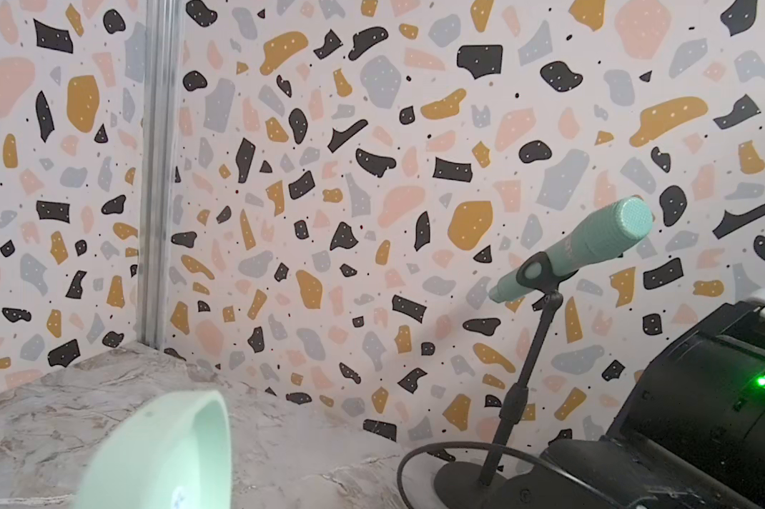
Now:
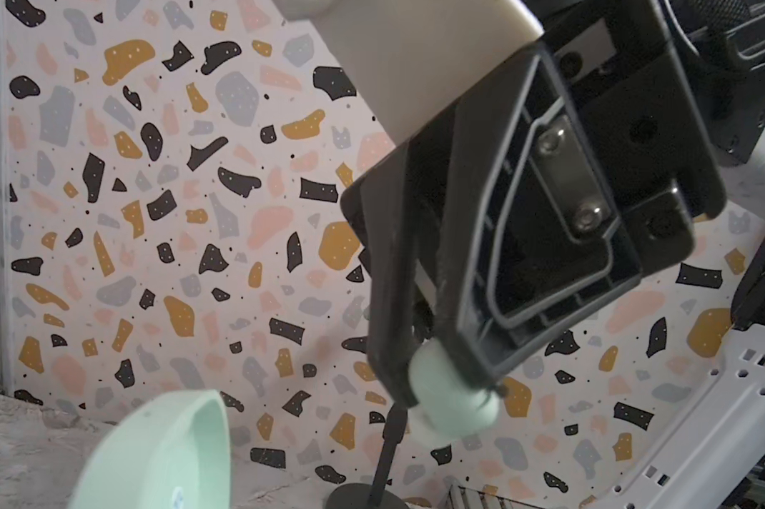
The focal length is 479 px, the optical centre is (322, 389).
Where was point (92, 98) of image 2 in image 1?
[250, 88]
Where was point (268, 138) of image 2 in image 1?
[407, 119]
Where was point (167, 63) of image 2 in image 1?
[318, 51]
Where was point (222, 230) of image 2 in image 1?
[355, 209]
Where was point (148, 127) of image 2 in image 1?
[295, 112]
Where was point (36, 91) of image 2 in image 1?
[204, 83]
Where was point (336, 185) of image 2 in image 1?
[471, 165]
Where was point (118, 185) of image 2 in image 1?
[265, 166]
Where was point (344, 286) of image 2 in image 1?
[470, 266]
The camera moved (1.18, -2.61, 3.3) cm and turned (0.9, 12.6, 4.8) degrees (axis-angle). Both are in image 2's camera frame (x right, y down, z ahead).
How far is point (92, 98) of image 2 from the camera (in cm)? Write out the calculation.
Match in image 1: (250, 88)
Lens distortion: small, but non-square pixels can throw off triangulation
Depth ~ 62.5 cm
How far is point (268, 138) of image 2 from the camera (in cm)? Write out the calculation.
Match in image 1: (407, 119)
Lens distortion: small, but non-square pixels can throw off triangulation
Depth ~ 62.5 cm
